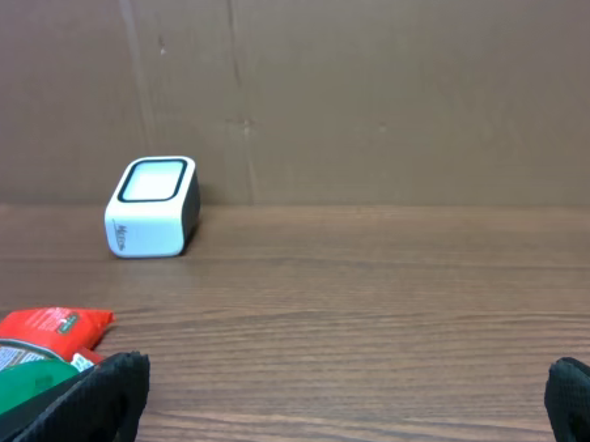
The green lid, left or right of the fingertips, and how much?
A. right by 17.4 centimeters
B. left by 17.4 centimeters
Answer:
B. left by 17.4 centimeters
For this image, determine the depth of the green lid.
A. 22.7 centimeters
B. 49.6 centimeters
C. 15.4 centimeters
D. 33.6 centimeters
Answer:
A. 22.7 centimeters
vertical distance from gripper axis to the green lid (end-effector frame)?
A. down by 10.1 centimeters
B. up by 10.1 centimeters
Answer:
A. down by 10.1 centimeters
